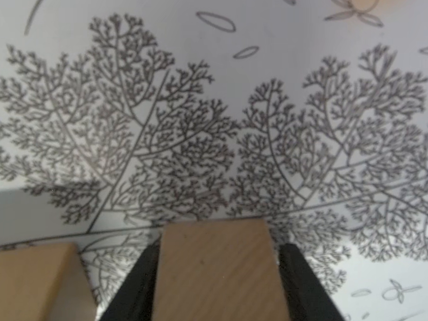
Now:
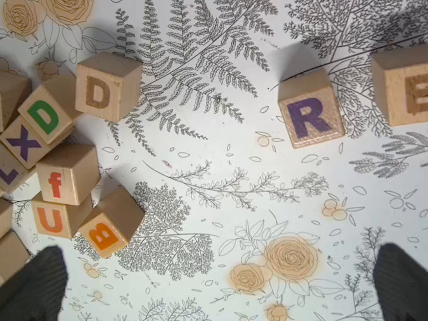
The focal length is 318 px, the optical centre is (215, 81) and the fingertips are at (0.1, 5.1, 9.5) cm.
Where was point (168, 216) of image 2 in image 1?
out of view
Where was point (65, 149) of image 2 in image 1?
out of view
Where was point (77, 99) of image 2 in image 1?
out of view
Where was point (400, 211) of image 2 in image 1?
out of view
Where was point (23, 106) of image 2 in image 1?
out of view
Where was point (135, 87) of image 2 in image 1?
out of view
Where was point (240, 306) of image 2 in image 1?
out of view
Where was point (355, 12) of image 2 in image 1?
[142, 157]
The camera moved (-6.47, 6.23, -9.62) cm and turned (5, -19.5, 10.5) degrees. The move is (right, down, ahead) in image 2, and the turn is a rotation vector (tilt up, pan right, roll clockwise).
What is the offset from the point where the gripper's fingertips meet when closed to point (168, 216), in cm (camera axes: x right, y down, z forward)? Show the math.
In image 1: out of view, so can't triangulate
Depth by eye ≈ 24.8 cm
Right of the camera ≈ -3.7 cm
Down from the camera ≈ 9.8 cm
From the fingertips = (right, down, depth) − fingertips = (-3.7, 9.8, 24.8) − (0.1, 5.1, 9.5) = (-3.8, 4.7, 15.3) cm
Is that point where the fingertips would close? no
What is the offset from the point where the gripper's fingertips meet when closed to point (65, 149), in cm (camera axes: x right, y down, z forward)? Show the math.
In image 1: out of view, so can't triangulate
Depth by eye ≈ 23.6 cm
Right of the camera ≈ -11.2 cm
Down from the camera ≈ 4.7 cm
From the fingertips = (right, down, depth) − fingertips = (-11.2, 4.7, 23.6) − (0.1, 5.1, 9.5) = (-11.3, -0.4, 14.1) cm
Is that point where the fingertips would close? no
